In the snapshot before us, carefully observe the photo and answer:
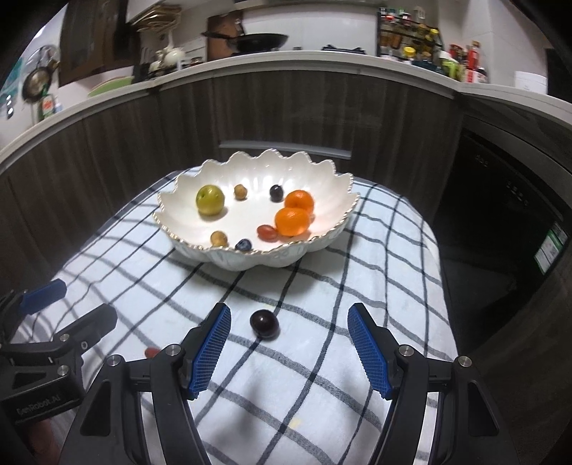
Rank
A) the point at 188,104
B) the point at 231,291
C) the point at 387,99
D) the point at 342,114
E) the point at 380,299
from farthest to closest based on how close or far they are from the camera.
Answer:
the point at 188,104
the point at 342,114
the point at 387,99
the point at 231,291
the point at 380,299

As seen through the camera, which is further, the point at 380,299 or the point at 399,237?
the point at 399,237

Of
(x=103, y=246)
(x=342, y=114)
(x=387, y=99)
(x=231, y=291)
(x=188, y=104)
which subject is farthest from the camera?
(x=188, y=104)

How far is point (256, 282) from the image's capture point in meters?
0.252

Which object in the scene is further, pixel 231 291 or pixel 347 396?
pixel 231 291

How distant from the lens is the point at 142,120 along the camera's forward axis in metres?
0.781

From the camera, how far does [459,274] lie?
52.2 cm

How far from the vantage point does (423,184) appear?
0.745 m

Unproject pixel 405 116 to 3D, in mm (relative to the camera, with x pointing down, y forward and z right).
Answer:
(-464, 606, 415)

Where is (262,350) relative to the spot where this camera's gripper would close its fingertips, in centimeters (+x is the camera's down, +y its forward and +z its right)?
(5.9, 5.8, -2.5)

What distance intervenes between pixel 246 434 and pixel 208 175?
386mm

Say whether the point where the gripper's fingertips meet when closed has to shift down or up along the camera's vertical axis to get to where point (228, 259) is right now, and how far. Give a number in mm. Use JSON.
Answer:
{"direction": "up", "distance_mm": 25}

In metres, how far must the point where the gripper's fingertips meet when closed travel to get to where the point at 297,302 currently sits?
0.103

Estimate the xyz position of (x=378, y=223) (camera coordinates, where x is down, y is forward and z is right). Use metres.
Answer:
(-0.037, 0.329, 0.141)

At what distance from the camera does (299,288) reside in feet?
0.800

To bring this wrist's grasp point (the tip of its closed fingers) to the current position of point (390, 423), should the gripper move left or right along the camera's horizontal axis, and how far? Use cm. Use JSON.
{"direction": "right", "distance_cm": 2.8}

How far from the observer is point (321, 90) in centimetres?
64.4

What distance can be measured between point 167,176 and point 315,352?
1.689 feet

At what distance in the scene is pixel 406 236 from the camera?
1.000 ft

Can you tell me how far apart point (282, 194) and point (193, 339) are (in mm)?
311

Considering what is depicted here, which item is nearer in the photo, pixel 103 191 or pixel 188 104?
pixel 103 191

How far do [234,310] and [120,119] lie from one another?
3.450ft

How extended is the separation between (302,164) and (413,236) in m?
0.230

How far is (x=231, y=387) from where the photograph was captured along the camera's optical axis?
15.7cm

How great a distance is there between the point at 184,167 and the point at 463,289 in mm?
1338

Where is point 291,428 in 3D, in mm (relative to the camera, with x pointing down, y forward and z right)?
(143, 130, 2)

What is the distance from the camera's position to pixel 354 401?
5.64 inches
